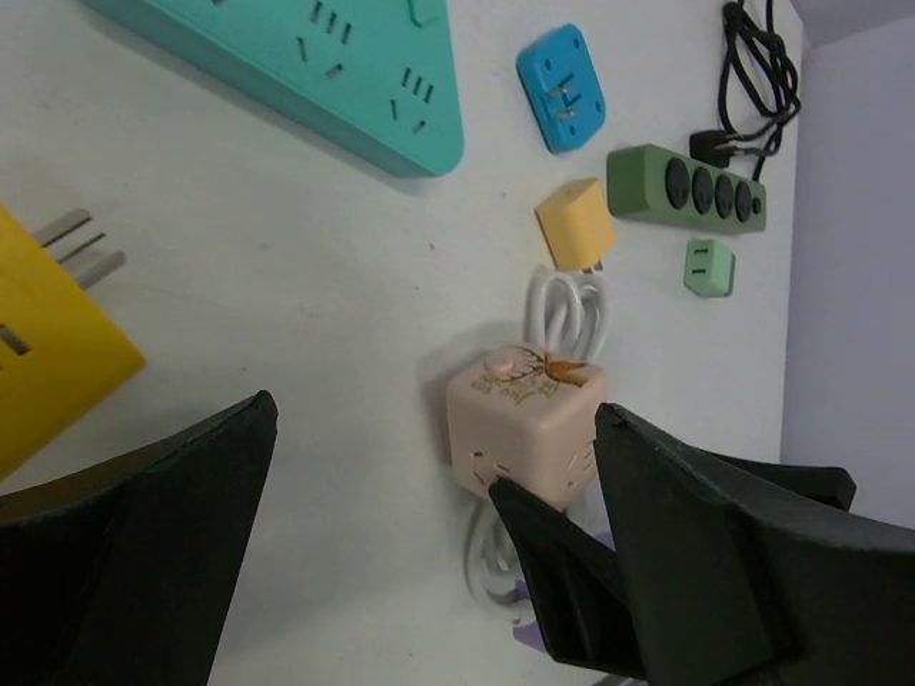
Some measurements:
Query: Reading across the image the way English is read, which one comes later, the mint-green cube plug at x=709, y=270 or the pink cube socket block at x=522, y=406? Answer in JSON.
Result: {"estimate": "the mint-green cube plug"}
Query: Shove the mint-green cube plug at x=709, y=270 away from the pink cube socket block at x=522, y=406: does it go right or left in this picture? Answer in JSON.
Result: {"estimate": "right"}
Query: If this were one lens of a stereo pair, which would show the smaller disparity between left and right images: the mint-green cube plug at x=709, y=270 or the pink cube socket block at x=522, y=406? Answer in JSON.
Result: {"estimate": "the mint-green cube plug"}
